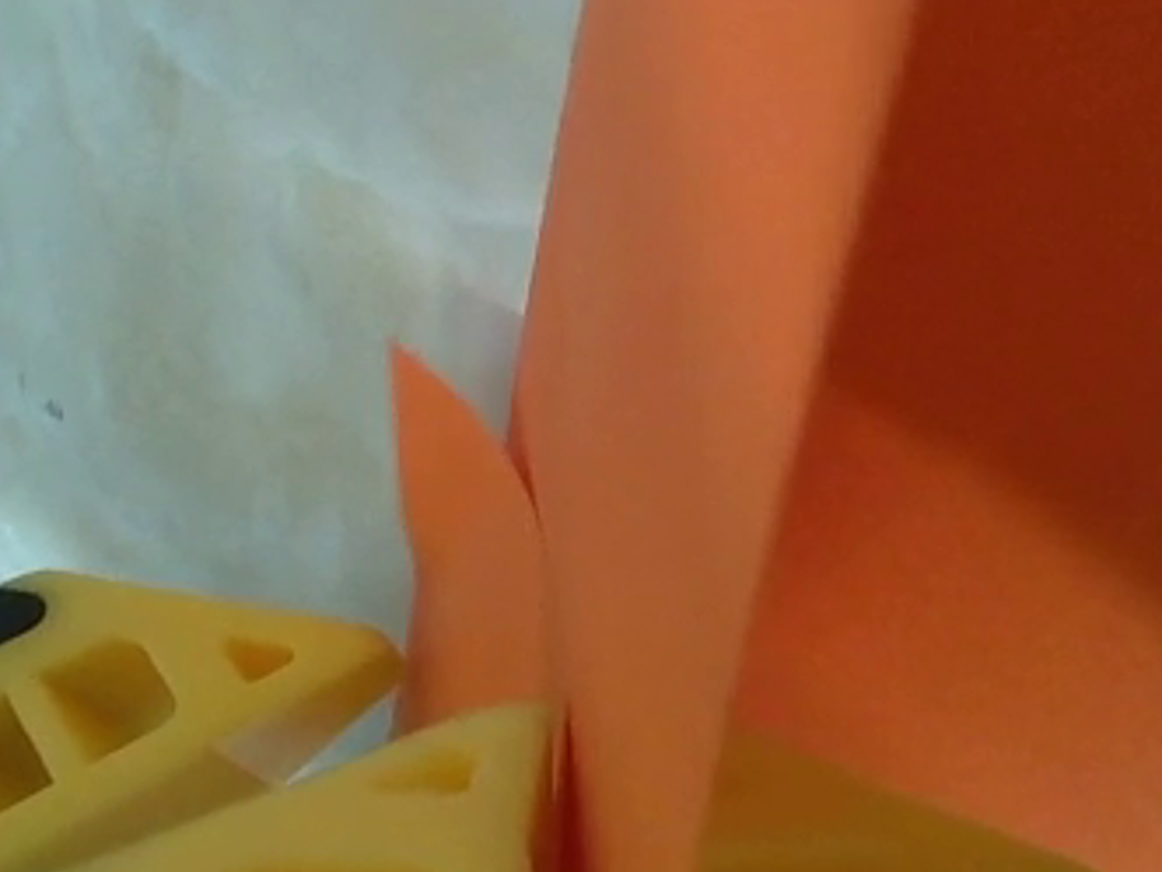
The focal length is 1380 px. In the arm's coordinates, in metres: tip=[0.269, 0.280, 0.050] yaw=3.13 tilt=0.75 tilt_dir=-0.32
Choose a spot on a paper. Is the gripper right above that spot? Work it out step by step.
Paper: pixel (1097, 92)
Going straight down, the gripper lands at: (780, 626)
Error right in the image: about 0.018 m
Error up in the image: about 0.044 m
Image right, in the arm's axes = (cos(yaw), sin(yaw)) = (cos(3.13), sin(3.13)) = (-1.000, 0.012)
Image up, in the arm's axes = (-sin(yaw), cos(yaw)) = (-0.012, -1.000)
Move = error right * image right + error up * image up = 0.018 * (-1.000, 0.012) + 0.044 * (-0.012, -1.000) = (-0.019, -0.044) m
Target = tip + move = (0.269, 0.280) + (-0.019, -0.044) = (0.250, 0.236) m
Length of the move = sqrt((-0.019)^2 + (-0.044)^2) = 0.048 m
Lined up (within 0.02 m)? 0.048 >= 0.02, so no
